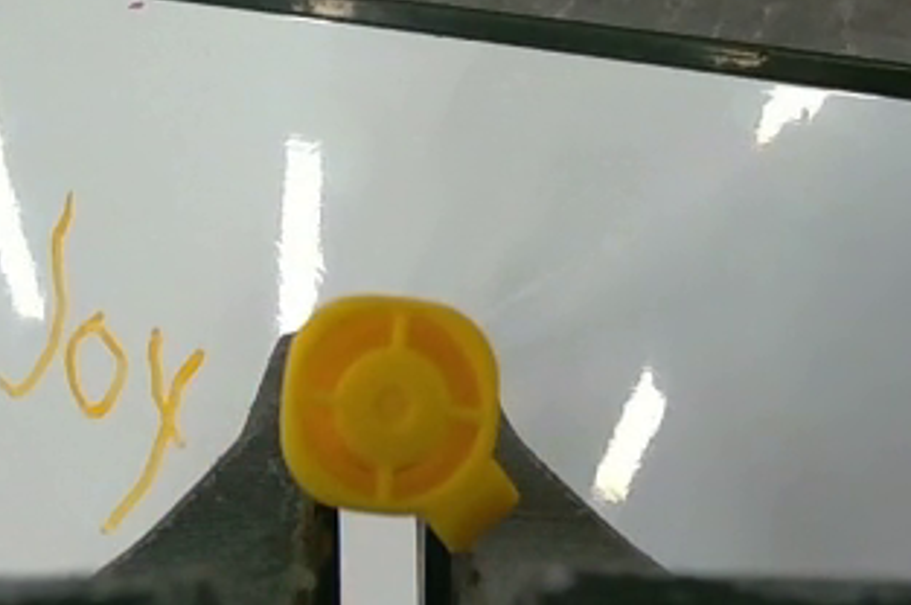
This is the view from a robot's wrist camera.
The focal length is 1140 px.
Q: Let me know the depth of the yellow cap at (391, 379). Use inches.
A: 3.2 in
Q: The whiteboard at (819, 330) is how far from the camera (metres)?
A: 0.190 m
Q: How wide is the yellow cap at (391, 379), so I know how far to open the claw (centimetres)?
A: 1.6 cm
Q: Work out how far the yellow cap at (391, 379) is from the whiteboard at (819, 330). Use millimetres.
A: 130 mm
